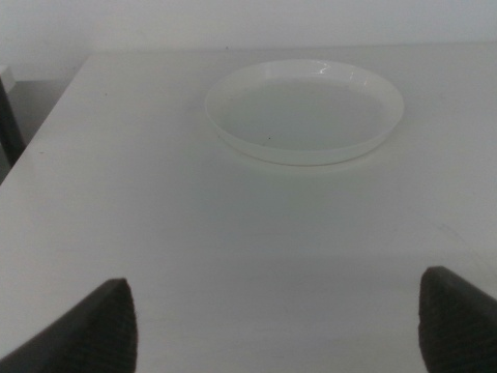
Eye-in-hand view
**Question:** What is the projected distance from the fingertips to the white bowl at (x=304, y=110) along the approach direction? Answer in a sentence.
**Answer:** Along where the gripper points, the separation between its tips and the white bowl at (x=304, y=110) is 35.9 centimetres.

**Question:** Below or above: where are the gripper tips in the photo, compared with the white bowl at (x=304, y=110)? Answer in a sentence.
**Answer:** In the photo, the gripper tips are below the white bowl at (x=304, y=110).

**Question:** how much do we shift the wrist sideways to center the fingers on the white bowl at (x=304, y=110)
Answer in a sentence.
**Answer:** Lining my fingers up with the white bowl at (x=304, y=110) takes a sideways move of 3.5 centimetres to the right.

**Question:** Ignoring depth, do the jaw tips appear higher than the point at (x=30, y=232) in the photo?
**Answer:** No.

